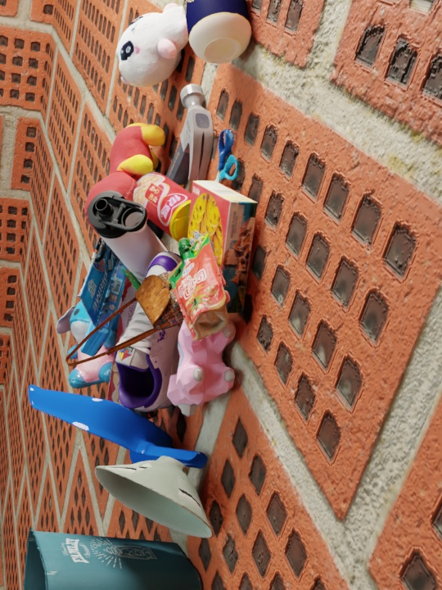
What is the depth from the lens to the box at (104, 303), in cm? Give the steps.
Edges: (108, 247), (89, 355)
True size across the view ~ 19.9 cm
Size in pixels = sqrt((108 - 89)**2 + (355 - 247)**2) = 110 px
Focal length ~ 750 px
Depth = focal length * true size / size in pixels = 750 * 19.9 / 110 = 135.7 cm
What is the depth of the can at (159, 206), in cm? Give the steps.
Edges: (136, 182), (188, 220)
True size across the view ~ 9.4 cm
Size in pixels = sqrt((188 - 136)**2 + (220 - 182)**2) = 64 px
Depth = focal length * true size / size in pixels = 750 * 9.4 / 64 = 110.2 cm
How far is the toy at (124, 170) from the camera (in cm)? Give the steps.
Edges: (130, 124), (89, 206)
True size across the view ~ 15.4 cm
Size in pixels = sqrt((130 - 89)**2 + (206 - 124)**2) = 92 px
Depth = focal length * true size / size in pixels = 750 * 15.4 / 92 = 125.5 cm
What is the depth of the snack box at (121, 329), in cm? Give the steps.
Edges: (133, 279), (112, 401)
True size across the view ~ 22.2 cm
Size in pixels = sqrt((133 - 112)**2 + (401 - 279)**2) = 124 px
Depth = focal length * true size / size in pixels = 750 * 22.2 / 124 = 134.3 cm
